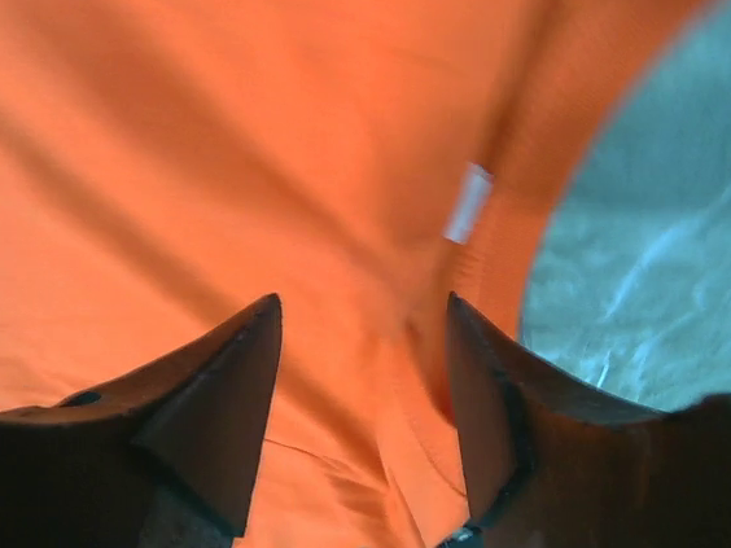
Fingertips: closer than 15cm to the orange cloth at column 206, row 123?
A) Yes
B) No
A
